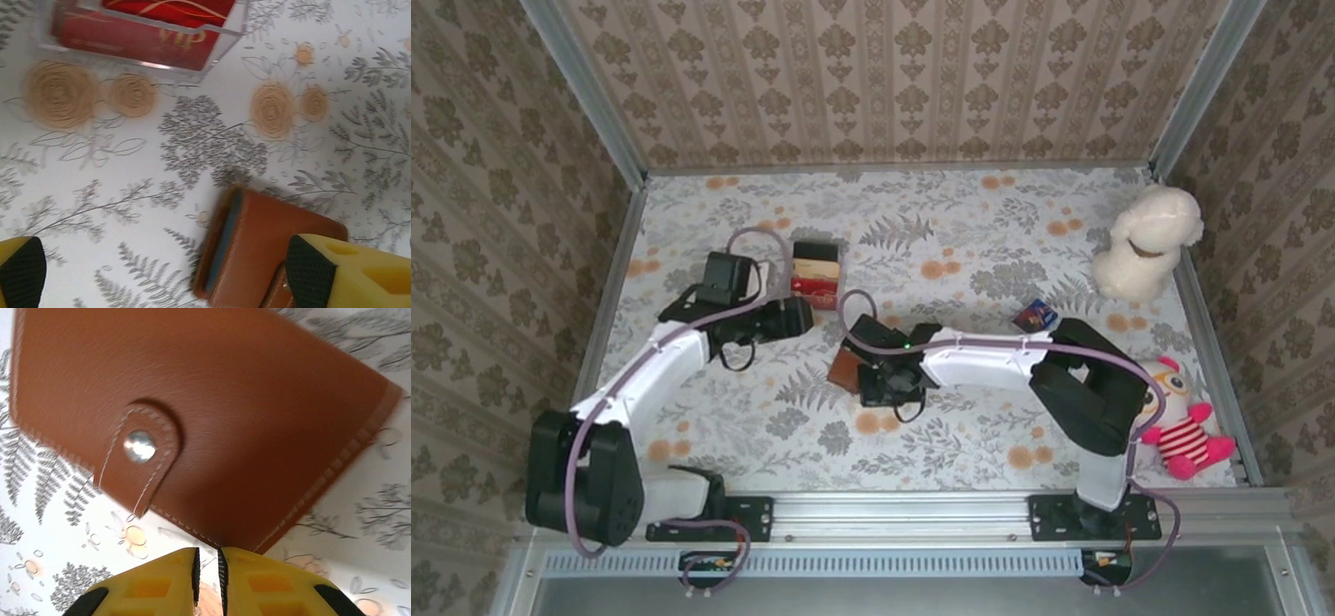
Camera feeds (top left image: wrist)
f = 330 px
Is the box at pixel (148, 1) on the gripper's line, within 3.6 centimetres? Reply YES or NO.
NO
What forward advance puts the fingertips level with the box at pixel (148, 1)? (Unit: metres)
roughly 0.10 metres
